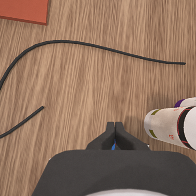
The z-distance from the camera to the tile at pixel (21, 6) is twenty-three centimetres.
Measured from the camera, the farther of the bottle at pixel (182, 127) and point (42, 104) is point (42, 104).
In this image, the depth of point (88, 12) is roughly twenty-six centimetres.
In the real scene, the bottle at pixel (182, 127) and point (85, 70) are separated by eighteen centimetres, point to point.
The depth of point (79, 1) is twenty-six centimetres.
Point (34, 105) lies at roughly twenty-two centimetres from the camera.
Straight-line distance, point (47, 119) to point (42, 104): three centimetres.
